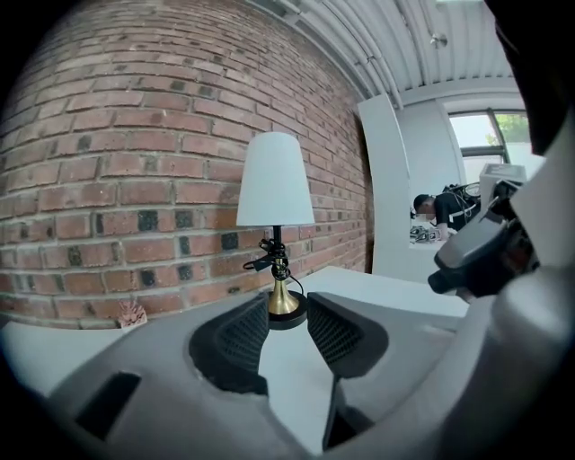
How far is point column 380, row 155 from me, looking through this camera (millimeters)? 788 mm
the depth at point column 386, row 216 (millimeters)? 813 mm
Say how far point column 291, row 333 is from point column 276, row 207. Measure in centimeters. 24.5 cm
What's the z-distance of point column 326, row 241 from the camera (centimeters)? 59.1 cm
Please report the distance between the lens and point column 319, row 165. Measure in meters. 0.552 m
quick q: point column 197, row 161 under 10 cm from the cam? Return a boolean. false
